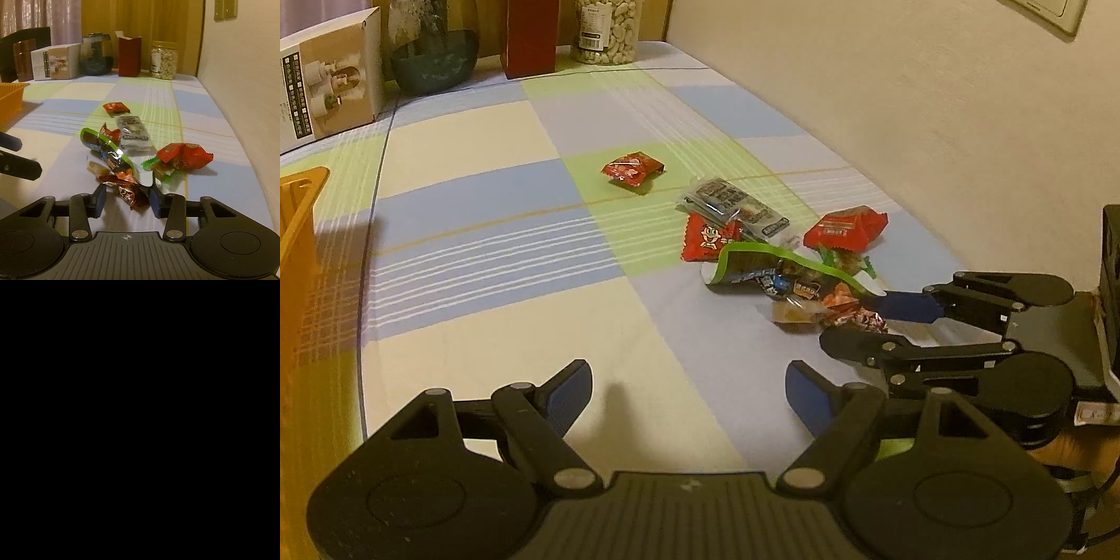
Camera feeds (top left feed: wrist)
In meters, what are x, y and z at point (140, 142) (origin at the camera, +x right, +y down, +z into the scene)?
(0.000, 0.003, 0.216)

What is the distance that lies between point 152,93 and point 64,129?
25.2 cm

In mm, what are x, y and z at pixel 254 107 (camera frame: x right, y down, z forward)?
(203, -59, 227)

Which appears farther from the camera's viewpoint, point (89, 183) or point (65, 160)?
point (65, 160)

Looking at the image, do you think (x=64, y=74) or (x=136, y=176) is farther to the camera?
(x=64, y=74)

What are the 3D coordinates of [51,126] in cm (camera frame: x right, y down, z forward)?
(-16.7, -2.8, 27.1)

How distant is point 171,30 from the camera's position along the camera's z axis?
533 millimetres

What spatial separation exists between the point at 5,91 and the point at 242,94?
2.021 feet

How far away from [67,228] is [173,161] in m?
0.13

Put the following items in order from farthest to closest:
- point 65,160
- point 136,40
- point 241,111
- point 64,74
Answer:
1. point 64,74
2. point 136,40
3. point 241,111
4. point 65,160

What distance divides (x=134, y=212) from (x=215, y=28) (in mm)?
551

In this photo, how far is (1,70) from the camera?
0.73 meters

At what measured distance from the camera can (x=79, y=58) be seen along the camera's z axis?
0.56 m

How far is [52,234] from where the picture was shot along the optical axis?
48 millimetres

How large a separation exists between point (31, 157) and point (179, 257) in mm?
236

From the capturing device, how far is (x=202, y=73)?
1.844 ft

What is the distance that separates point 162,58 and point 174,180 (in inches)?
18.06

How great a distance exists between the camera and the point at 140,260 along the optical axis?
4.2cm

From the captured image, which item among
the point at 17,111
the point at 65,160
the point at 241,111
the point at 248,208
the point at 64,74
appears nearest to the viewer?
the point at 248,208

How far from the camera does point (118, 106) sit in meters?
0.31

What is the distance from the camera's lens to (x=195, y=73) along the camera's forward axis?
630 millimetres

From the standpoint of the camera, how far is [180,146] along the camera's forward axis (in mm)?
184

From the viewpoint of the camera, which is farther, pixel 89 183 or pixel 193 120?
pixel 193 120
